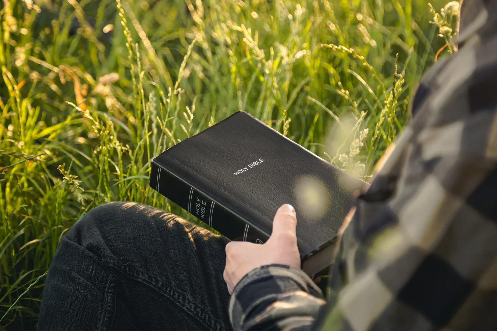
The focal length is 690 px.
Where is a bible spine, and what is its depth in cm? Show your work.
Location: (203, 206)
Opposite edges: (150, 172), (263, 242)
Size in the image = √((263 - 150)² + (242 - 172)²) = 133 px
Physical size ≈ 13.4 cm
Depth = focal length × physical size / size in the image = 690 × 13.4 / 133 = 69.5 cm
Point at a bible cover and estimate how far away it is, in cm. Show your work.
Location: (256, 184)
Opposite edges: (159, 155), (345, 214)
Size in the image = √((345 - 159)² + (214 - 155)²) = 195 px
Physical size ≈ 20.2 cm
Depth = focal length × physical size / size in the image = 690 × 20.2 / 195 = 71.5 cm
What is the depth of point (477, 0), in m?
0.481
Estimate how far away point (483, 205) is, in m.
0.446
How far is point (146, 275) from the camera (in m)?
0.661
